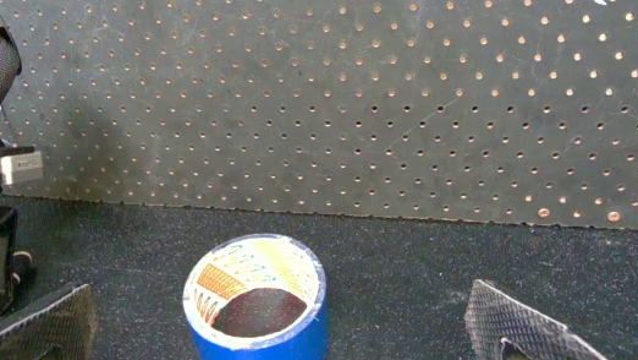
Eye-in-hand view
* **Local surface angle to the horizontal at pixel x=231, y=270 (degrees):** 84
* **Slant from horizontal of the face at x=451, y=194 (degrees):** 84
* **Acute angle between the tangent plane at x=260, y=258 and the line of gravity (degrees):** 9
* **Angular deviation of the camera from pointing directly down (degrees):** 57
